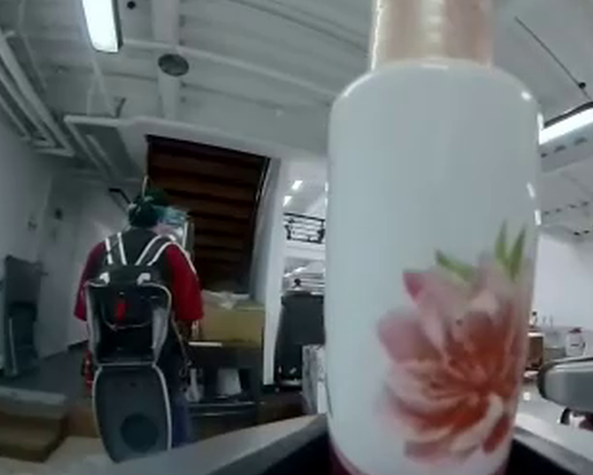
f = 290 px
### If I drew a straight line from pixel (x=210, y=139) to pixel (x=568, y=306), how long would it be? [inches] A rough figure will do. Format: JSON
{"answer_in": 257}

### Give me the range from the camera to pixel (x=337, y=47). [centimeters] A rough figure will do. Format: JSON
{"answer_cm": 197}

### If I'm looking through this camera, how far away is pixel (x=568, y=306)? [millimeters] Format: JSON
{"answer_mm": 3869}

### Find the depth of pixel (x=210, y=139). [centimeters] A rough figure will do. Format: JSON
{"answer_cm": 298}

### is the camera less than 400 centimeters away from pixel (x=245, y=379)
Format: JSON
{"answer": true}

